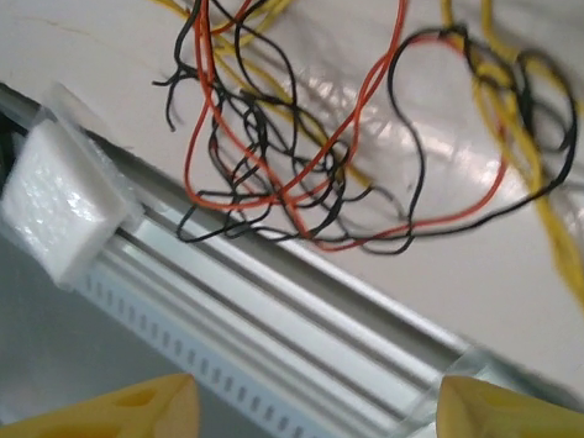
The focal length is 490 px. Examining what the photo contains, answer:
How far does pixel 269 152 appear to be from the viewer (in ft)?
0.714

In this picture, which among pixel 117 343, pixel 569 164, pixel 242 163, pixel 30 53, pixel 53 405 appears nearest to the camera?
pixel 569 164

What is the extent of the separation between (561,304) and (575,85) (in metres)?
0.080

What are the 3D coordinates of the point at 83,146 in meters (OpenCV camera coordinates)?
(-0.117, -0.041, 0.276)

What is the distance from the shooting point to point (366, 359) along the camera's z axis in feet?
0.798

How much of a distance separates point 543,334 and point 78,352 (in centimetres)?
37.8

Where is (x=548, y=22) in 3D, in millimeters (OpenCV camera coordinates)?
(76, -58, 141)

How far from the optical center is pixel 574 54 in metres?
0.140

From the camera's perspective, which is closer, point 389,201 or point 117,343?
point 389,201

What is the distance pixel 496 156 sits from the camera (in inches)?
6.48

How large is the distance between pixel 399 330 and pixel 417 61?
121 millimetres

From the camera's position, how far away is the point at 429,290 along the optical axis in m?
0.203

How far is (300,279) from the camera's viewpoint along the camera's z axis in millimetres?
243

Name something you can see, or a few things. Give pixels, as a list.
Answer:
- cables (288, 178)

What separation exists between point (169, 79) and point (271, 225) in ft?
0.275

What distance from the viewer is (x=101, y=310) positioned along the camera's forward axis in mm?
368

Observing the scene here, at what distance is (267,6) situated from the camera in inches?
7.29

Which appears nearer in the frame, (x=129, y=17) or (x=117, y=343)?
(x=129, y=17)
